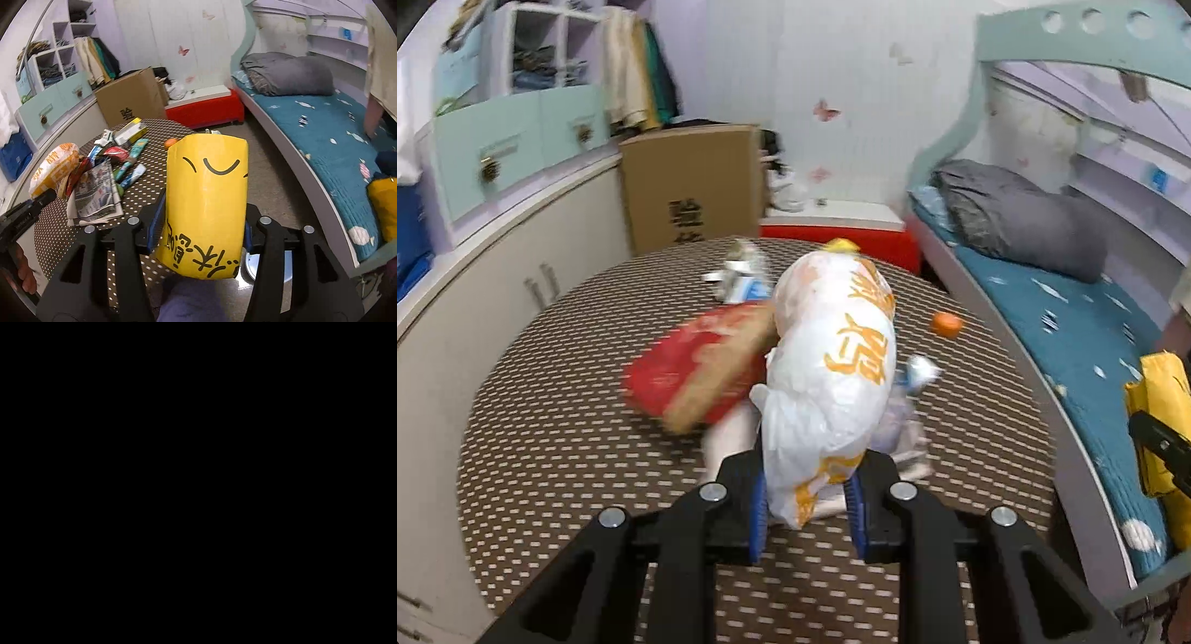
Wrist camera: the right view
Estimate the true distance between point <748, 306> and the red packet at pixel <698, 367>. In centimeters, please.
4.9
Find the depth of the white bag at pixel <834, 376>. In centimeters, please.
8.4
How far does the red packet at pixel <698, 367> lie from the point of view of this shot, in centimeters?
18.6
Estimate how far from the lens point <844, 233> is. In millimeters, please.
1478
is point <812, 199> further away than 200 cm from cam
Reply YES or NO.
NO
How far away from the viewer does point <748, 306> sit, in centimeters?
20.7
